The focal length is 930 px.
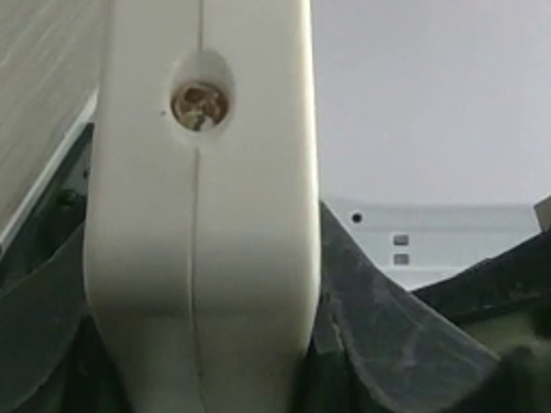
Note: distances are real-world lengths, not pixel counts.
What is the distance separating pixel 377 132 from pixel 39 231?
393 mm

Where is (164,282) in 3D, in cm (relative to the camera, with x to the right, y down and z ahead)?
(-1.0, 0.6, 8.3)

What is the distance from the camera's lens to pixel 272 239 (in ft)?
0.273

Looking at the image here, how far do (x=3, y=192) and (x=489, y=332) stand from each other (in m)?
0.390

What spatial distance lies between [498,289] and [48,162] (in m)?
0.439

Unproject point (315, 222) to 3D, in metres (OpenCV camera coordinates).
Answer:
(0.003, 0.001, 0.085)

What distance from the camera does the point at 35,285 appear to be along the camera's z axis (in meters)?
0.100

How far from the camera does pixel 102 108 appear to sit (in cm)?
8.6

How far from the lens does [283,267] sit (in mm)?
83

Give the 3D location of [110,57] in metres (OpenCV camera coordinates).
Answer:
(-0.016, -0.014, 0.088)

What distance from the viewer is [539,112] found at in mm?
829

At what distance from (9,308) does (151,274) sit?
0.019m

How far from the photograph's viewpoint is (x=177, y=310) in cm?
8.4

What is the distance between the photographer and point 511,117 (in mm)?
834

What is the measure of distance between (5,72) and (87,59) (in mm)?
130

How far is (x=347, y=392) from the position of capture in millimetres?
73

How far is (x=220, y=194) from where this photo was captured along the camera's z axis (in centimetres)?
8.4
